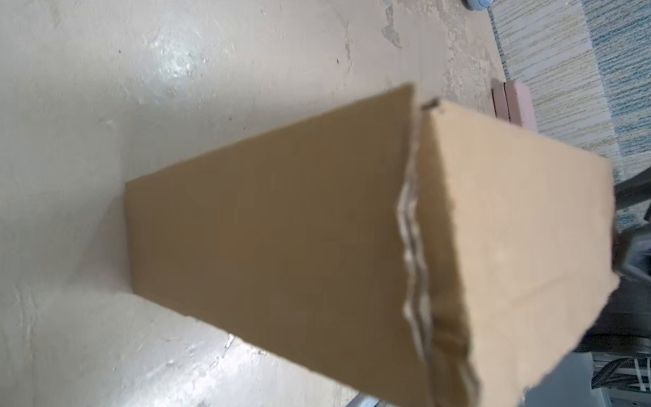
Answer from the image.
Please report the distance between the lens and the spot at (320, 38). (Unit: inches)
12 inches.
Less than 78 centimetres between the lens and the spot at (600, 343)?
Yes.
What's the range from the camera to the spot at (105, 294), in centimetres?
15 centimetres.
